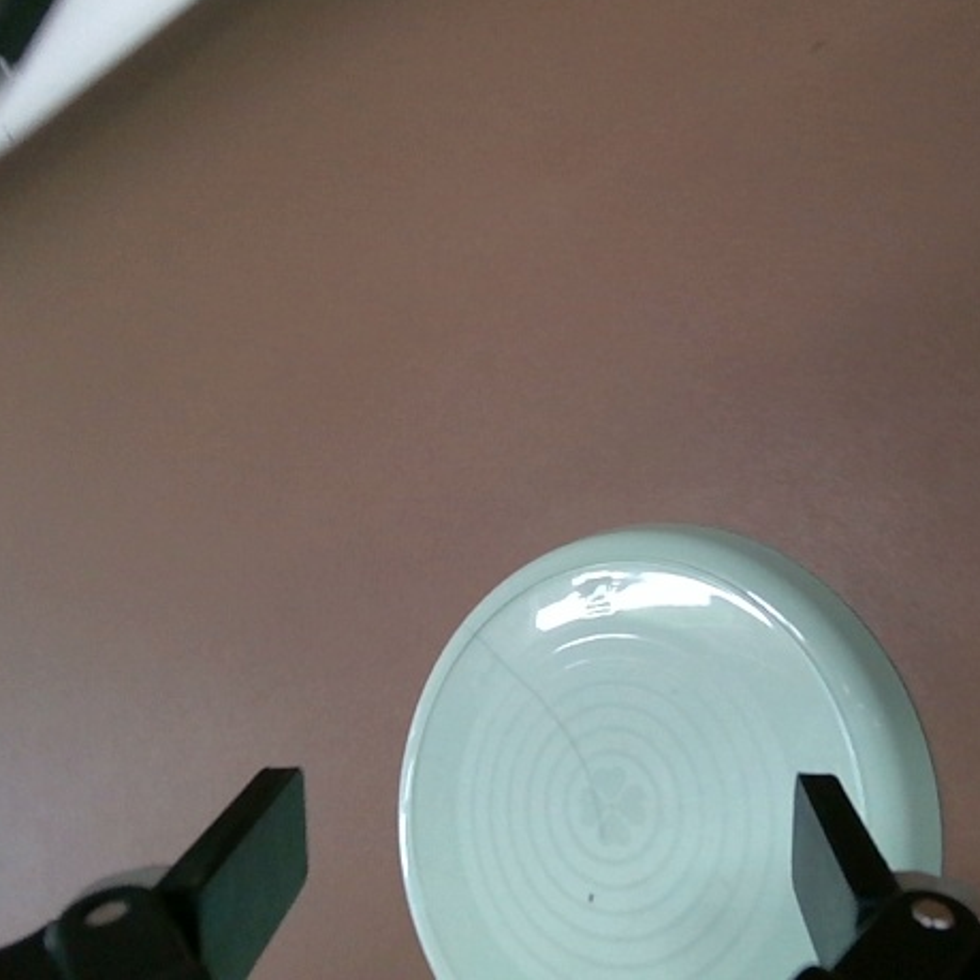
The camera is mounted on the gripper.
<question>Robot, how far are your fingertips from the plate at x=626, y=707? Use cm. Use a full sentence.</question>
<answer>The straight-line distance between the gripper tips and the plate at x=626, y=707 is 8.9 cm.</answer>
